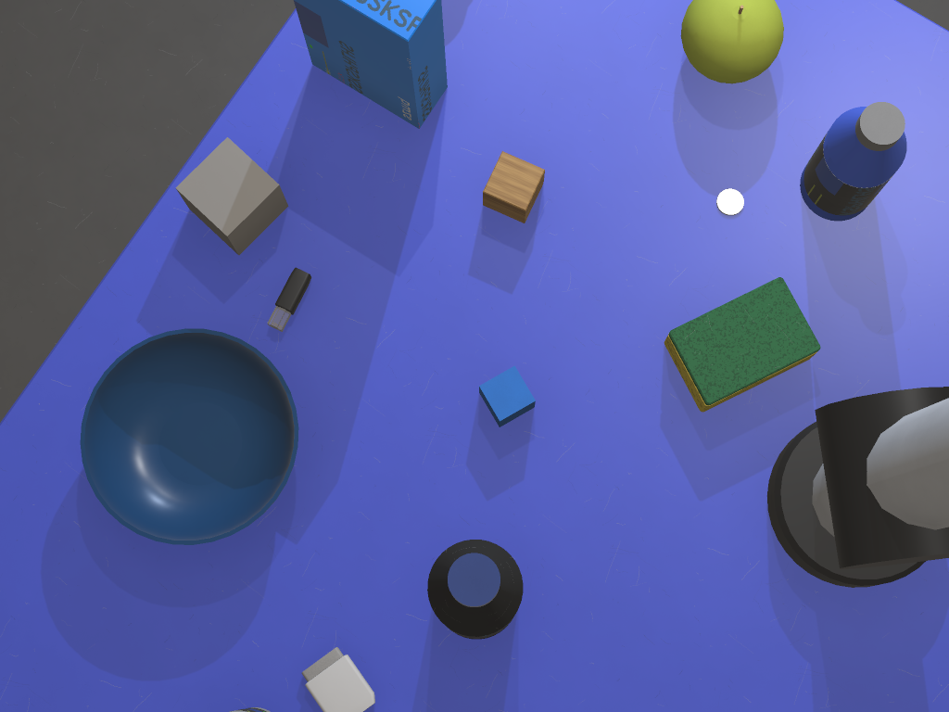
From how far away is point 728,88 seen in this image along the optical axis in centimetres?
116.8

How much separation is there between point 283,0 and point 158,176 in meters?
0.31

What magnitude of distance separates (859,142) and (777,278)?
0.12 meters

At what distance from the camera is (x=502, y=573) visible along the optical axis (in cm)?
92.8

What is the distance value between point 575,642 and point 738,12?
466 mm

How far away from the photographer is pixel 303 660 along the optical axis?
3.565 ft

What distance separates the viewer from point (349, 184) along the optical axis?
3.791ft

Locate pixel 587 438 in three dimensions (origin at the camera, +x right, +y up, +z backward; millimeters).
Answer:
(82, -60, -1116)

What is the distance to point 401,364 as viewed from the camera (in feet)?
3.70

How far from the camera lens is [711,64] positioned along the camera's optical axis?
112.2cm

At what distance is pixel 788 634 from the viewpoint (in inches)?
42.81

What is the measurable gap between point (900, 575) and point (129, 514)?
1.768ft

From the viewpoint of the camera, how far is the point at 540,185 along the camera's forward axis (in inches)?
44.91

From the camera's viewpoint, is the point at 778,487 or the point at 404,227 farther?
the point at 404,227

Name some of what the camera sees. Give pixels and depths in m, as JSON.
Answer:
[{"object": "block", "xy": [513, 187], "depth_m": 1.118}, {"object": "cube", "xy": [233, 196], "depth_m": 1.099}]

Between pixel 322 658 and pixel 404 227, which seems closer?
pixel 322 658

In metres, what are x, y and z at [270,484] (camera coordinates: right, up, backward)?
(-0.145, -0.091, -1.091)
